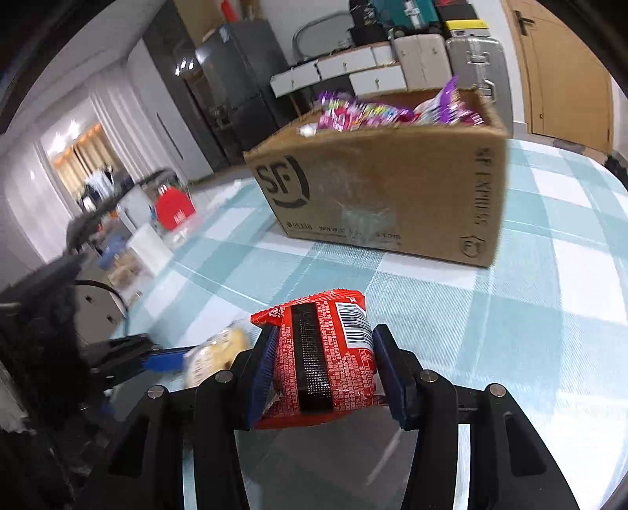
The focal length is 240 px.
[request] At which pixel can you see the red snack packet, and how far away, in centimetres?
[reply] (325,360), 8 cm
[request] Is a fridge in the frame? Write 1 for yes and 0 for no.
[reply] 1
